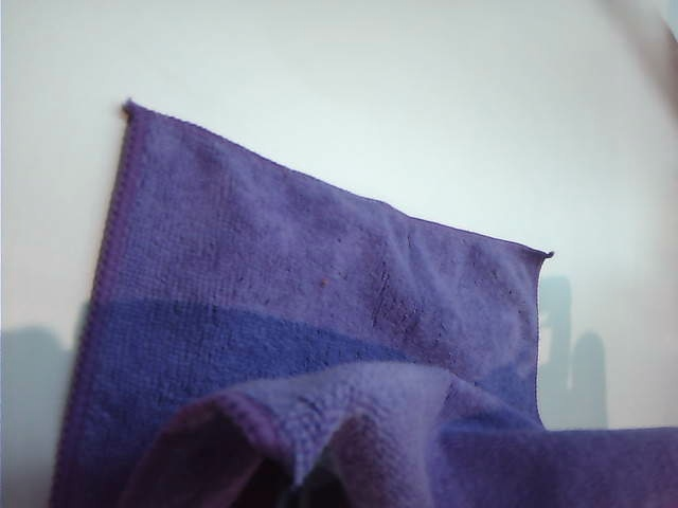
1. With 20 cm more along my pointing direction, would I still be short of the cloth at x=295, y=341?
no
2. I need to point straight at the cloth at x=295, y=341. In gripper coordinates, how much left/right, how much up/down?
left 1.3 cm and down 4.7 cm
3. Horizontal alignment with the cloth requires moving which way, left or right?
left
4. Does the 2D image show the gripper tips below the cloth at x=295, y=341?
yes
